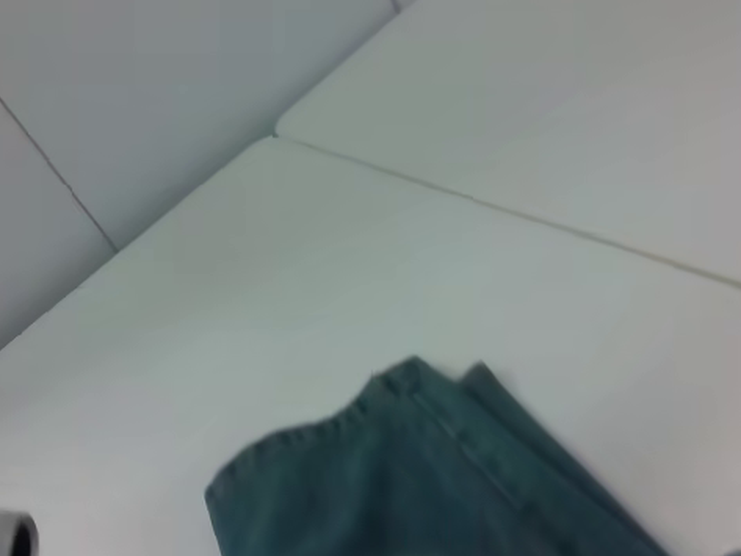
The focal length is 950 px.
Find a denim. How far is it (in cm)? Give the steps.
Location: (431, 491)
Edges: (216, 536), (581, 469)
Span in pixels = sqrt((581 - 216)**2 + (536 - 469)**2) = 371 px
Real span ~ 21.6 cm
Depth = focal length * real span / span in pixels = 950 * 21.6 / 371 = 55.3 cm
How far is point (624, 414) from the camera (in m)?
0.507
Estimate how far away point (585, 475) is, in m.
0.483
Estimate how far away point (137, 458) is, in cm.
67.4
